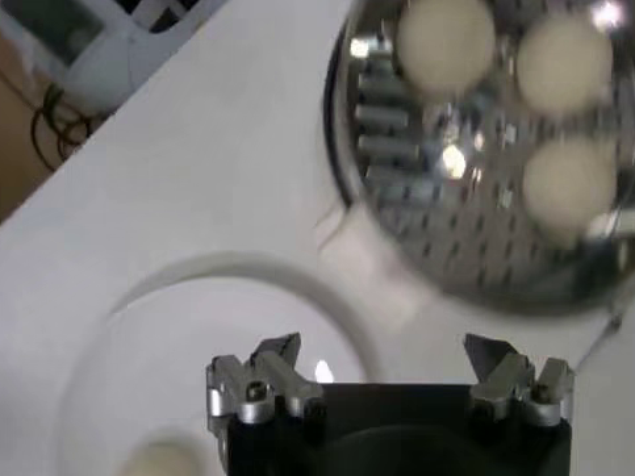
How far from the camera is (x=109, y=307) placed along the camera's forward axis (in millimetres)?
464

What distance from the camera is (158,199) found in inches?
18.27

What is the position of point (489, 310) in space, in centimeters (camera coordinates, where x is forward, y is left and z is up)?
(28.1, -11.5, -4.9)

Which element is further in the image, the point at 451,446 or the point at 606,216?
the point at 606,216

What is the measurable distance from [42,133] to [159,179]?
0.932m

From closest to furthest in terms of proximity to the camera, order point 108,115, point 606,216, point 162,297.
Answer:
point 606,216 → point 162,297 → point 108,115

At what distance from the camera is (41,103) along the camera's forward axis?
1212 millimetres

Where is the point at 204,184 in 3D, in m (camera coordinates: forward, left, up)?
(0.468, 0.116, 0.055)

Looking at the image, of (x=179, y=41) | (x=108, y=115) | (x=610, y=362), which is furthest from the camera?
(x=108, y=115)

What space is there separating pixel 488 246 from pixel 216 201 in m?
0.278

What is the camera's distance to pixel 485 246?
1.129 ft

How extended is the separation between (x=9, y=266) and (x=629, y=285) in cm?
54.1

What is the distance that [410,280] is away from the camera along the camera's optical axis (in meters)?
0.290

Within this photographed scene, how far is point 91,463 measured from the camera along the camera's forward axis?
457 millimetres

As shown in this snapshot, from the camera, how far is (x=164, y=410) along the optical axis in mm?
470

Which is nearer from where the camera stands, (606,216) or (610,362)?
(606,216)

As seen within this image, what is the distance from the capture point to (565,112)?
33.9 cm

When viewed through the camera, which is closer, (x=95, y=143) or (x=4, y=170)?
(x=95, y=143)

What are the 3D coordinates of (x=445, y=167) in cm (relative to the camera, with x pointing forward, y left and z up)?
(34.0, -10.2, 5.6)

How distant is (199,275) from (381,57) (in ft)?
0.934

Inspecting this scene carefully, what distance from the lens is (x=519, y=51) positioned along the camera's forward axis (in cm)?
34.1

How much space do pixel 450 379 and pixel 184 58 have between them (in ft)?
1.513

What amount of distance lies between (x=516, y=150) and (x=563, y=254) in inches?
3.63
